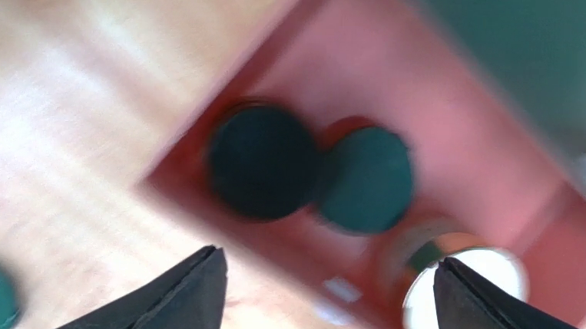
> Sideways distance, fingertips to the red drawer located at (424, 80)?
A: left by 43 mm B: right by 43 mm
B
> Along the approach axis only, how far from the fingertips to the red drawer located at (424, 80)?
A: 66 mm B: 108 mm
B
